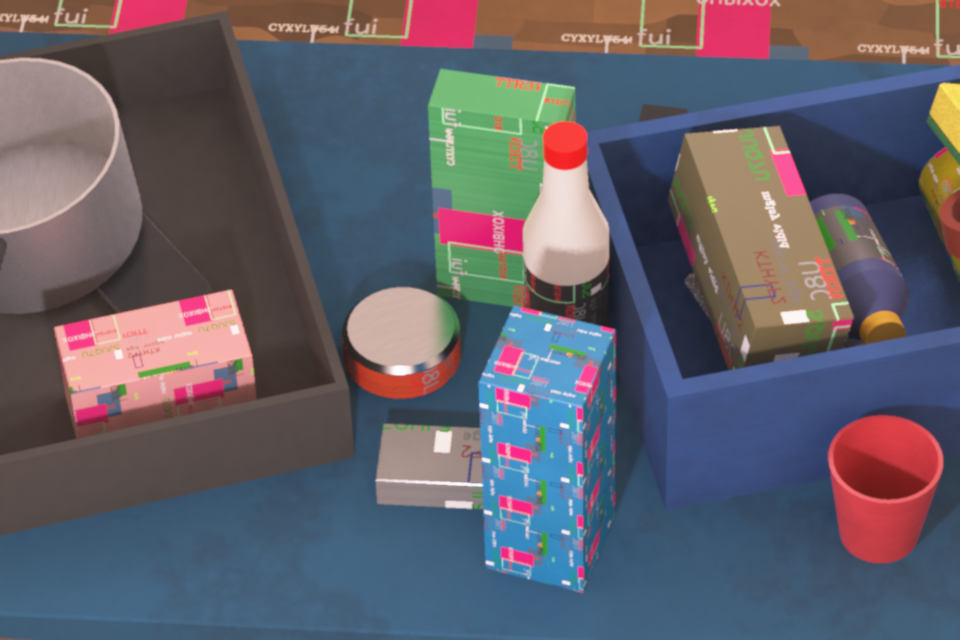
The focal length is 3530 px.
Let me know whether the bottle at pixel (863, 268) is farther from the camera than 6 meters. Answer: No.
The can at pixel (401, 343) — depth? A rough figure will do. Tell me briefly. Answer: Around 2.5 meters.
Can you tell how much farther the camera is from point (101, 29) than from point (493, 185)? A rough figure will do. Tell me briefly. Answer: About 1.5 meters.
